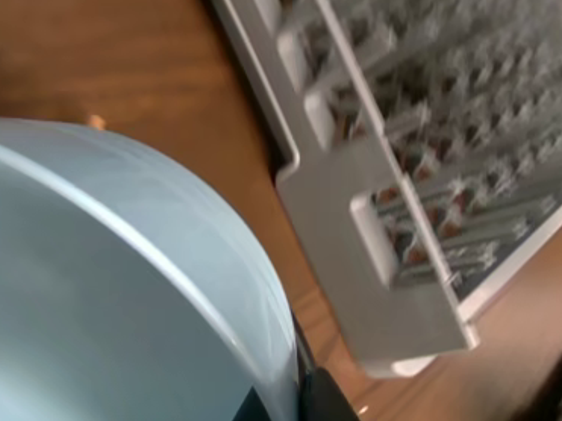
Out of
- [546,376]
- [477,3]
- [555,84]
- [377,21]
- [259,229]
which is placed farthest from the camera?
[555,84]

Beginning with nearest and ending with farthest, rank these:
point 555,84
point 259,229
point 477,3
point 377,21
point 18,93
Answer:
point 18,93, point 259,229, point 377,21, point 477,3, point 555,84

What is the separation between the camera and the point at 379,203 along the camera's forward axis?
12.05 inches

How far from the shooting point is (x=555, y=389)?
500mm

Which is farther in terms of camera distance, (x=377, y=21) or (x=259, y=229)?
(x=377, y=21)

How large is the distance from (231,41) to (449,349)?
251 mm

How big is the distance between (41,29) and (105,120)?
0.061 m

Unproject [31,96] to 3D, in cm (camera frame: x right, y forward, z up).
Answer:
(-13.7, 27.5, 6.3)

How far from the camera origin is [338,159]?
305 millimetres

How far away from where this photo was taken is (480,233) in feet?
1.419

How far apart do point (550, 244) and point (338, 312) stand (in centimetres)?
34.7

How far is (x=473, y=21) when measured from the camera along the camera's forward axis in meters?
0.526

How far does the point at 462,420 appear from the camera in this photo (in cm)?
41.0

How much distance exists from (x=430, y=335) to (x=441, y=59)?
30.3cm

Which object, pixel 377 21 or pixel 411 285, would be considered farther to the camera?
pixel 377 21

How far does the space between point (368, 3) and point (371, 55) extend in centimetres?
4.8

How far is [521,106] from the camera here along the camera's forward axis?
547 mm

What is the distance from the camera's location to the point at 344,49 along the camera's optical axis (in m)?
0.278

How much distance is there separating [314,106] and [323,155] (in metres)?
0.031

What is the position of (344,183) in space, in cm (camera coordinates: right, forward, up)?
(4.0, 30.8, 1.6)

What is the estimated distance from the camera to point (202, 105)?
33.6 cm

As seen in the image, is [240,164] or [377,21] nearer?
[240,164]

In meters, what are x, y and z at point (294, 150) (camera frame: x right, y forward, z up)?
(0.009, 0.327, 0.039)
